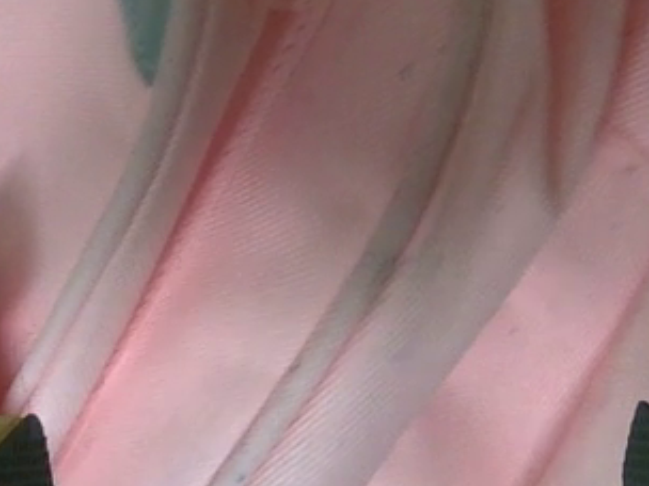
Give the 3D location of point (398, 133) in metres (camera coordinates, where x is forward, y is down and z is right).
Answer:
(0.106, -0.014, 0.009)

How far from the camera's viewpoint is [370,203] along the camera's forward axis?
11.0 centimetres

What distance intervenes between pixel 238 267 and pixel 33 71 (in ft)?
0.172

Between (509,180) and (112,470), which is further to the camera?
(112,470)

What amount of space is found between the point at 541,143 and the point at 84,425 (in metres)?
0.088

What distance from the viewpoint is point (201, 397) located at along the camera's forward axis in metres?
0.130

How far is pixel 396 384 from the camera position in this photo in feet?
0.388

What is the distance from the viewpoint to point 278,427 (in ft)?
0.414

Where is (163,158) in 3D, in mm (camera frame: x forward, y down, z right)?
(118, -12, -23)

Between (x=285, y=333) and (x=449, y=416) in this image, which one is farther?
(x=449, y=416)

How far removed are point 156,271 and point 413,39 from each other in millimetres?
53

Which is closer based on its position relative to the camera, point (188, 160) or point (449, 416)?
point (188, 160)

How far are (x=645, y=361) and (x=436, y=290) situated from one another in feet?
0.125

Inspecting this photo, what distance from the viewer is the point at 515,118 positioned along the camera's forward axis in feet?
0.337

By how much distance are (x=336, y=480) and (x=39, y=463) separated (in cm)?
4.9

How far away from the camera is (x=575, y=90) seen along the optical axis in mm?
107

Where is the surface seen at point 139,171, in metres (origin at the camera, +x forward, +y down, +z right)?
(0.120, -0.010, -0.026)

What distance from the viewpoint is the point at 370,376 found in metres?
0.117

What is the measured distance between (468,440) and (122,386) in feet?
0.188

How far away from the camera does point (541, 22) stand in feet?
0.332

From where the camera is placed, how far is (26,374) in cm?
14.1
